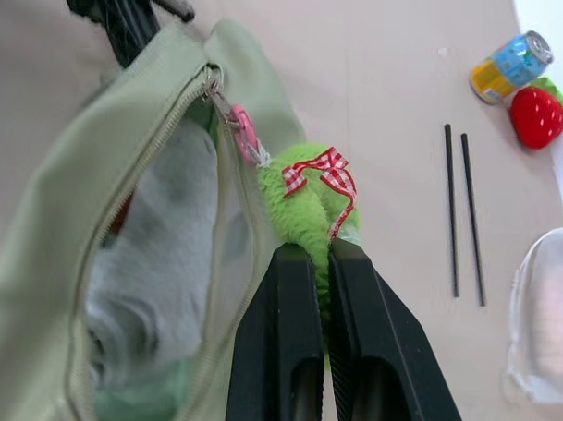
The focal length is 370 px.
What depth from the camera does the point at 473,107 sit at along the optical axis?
0.533 m

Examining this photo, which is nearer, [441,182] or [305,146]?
[305,146]

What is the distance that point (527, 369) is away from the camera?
0.400 metres

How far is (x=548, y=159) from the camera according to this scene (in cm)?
56.5

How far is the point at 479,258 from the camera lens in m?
0.428

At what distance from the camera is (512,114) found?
0.551 metres

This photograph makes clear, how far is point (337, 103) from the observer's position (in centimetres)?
41.3

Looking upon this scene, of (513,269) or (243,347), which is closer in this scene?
(243,347)

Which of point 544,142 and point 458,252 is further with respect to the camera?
point 544,142

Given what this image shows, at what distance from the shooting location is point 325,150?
107 mm

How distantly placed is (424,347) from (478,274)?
0.413m

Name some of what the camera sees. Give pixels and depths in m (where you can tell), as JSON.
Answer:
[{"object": "zipper", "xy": [139, 163]}, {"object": "lime-green plush keychain", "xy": [306, 206], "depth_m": 0.093}]

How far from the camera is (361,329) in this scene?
64 mm

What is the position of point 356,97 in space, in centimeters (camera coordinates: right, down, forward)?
(8.8, -13.4, 43.0)

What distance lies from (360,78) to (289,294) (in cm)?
42.6

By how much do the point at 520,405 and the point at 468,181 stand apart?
257 mm

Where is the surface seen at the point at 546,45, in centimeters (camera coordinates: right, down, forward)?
(34.7, -21.6, 47.5)
